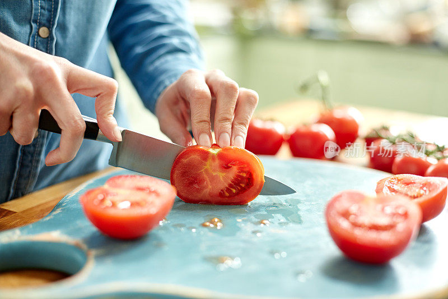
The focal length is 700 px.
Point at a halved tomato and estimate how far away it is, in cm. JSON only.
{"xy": [129, 205], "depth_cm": 50.4}
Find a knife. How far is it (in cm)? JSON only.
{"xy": [146, 152], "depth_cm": 60.3}
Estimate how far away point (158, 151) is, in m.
0.604
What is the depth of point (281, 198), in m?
0.610
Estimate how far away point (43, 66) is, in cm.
49.8
